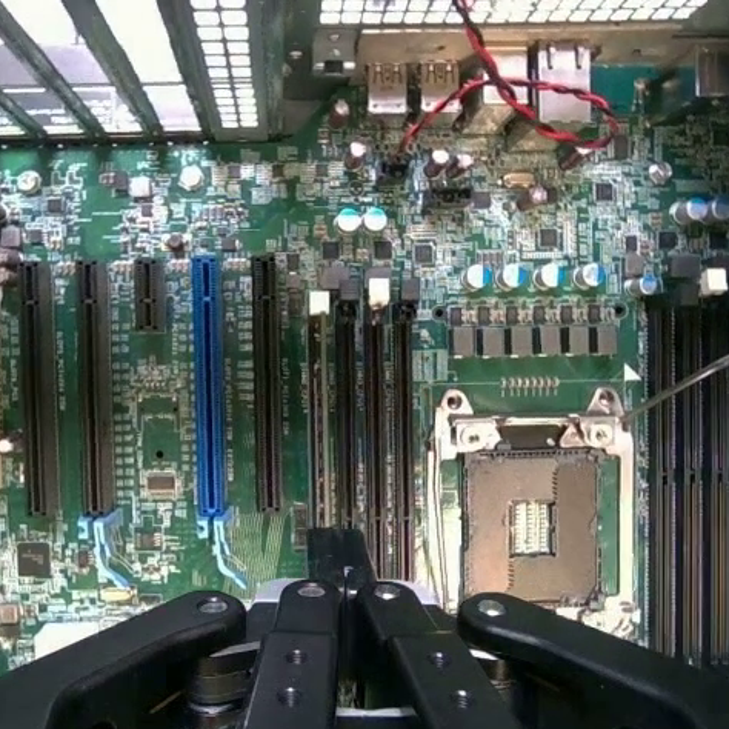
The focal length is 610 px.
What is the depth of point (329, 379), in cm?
21.8
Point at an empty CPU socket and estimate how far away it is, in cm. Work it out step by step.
Position in the image: (532, 515)
Edges: (460, 499), (634, 497)
Apparent span = √((634 - 460)² + (499 - 497)²) = 174 px
Actual span ≈ 6.5 cm
Distance from the camera = focal length · actual span / apparent span = 610 · 6.5 / 174 = 22.8 cm
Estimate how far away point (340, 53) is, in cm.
19.1
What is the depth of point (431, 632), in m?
0.095
